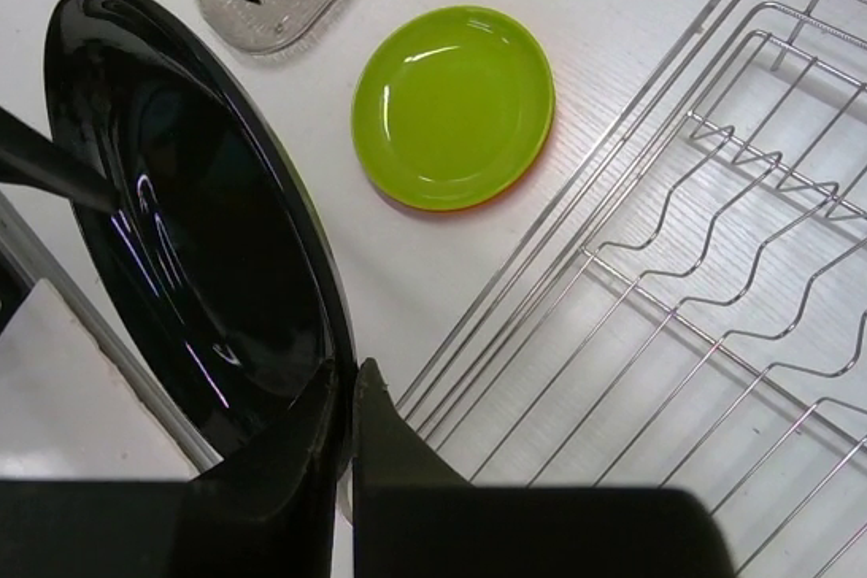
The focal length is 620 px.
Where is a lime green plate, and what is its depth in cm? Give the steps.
Pixel: (453, 102)
Edges: (359, 155), (547, 61)
Apparent size = sqrt((547 - 359)**2 + (155 - 61)**2) = 210 px
Real size ~ 15.1 cm
Distance from the camera = focal length * real size / apparent size = 620 * 15.1 / 210 = 44.6 cm
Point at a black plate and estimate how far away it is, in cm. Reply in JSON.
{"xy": [213, 261], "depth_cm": 20.0}
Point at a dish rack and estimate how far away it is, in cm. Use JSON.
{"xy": [680, 332], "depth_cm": 40.3}
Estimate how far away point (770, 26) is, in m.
0.398
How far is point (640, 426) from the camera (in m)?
0.407
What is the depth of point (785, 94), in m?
0.389
